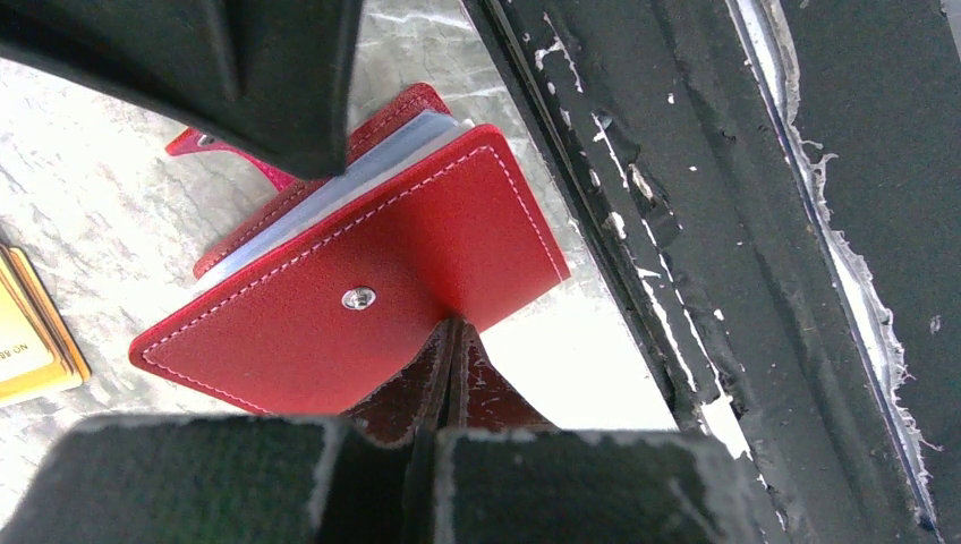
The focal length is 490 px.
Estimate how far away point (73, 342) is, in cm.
18.0
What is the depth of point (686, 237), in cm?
17.0
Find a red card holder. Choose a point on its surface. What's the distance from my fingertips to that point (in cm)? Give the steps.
Where the fingertips would meet: pixel (459, 332), depth ≈ 14.9 cm
Red card holder: pixel (442, 240), depth ≈ 12.5 cm
Ahead = object depth - fingertip depth = 12.5 - 14.9 = -2.4 cm
Right of the fingertips ≈ -0.3 cm
Down from the fingertips ≈ -2.6 cm
Total distance = √(ahead² + right² + down²) = √((-2.4)² + (-0.3)² + (-2.6)²) = 3.6 cm
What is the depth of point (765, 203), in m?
0.166
